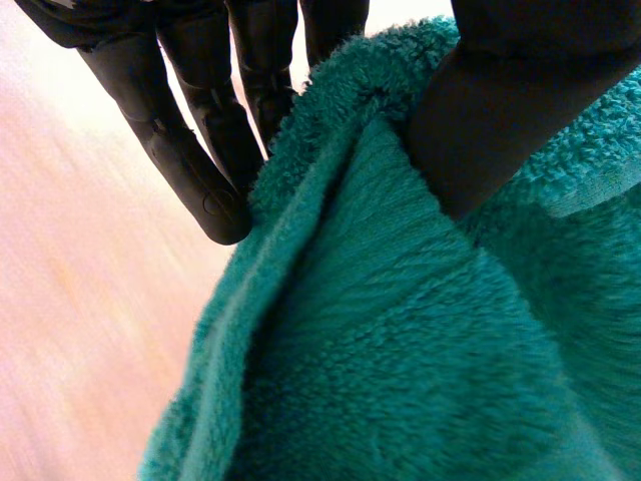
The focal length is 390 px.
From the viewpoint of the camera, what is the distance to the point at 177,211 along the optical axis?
518 mm

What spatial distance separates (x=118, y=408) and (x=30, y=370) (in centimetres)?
10.7

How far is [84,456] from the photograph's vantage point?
0.441 m

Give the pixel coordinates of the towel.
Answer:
(401, 352)

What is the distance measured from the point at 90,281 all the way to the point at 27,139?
199mm

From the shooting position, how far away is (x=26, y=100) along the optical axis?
0.500 metres

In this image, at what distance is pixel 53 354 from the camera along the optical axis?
1.491 feet

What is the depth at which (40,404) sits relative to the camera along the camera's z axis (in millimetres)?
441

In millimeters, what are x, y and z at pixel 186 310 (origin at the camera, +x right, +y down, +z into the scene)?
(-171, 84, 497)

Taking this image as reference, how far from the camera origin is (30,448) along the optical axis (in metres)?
0.431

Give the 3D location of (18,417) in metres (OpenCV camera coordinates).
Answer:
(-0.337, 0.193, 0.434)

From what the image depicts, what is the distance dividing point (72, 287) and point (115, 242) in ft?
0.237

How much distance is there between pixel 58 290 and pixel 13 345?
75 millimetres

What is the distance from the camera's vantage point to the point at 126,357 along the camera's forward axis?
47.1cm

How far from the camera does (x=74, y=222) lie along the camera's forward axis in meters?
0.488
